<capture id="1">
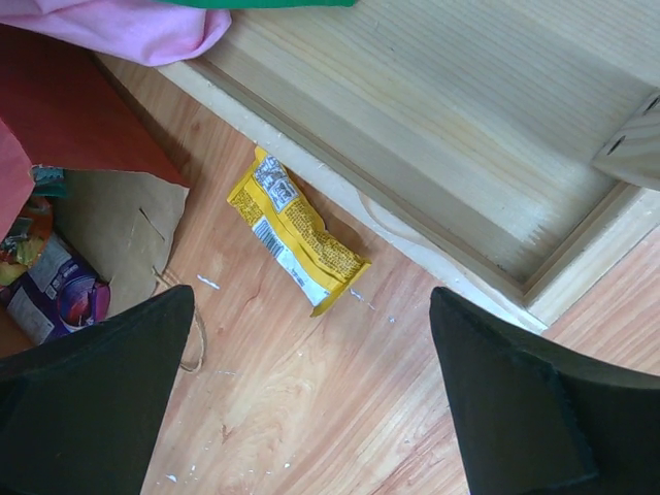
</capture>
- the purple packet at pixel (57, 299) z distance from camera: 41.5 cm.
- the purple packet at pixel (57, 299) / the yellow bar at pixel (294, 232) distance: 29.5 cm.
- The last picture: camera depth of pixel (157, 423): 12.2 cm.
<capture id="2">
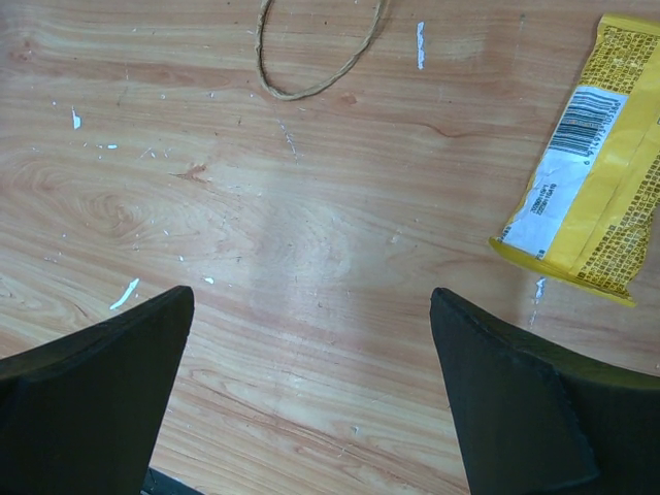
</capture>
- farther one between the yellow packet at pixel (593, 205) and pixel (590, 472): The yellow packet at pixel (593, 205).
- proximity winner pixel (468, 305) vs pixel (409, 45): Pixel (468, 305).
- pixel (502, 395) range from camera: 9.1 cm.
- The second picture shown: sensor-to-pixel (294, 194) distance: 24.1 cm.
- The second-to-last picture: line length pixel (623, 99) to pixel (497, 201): 8.2 cm.
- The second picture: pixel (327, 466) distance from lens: 23.2 cm.
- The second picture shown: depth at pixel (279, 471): 24.2 cm.
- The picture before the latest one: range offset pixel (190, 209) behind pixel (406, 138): 9.3 cm.
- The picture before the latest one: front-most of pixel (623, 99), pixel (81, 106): Pixel (623, 99).
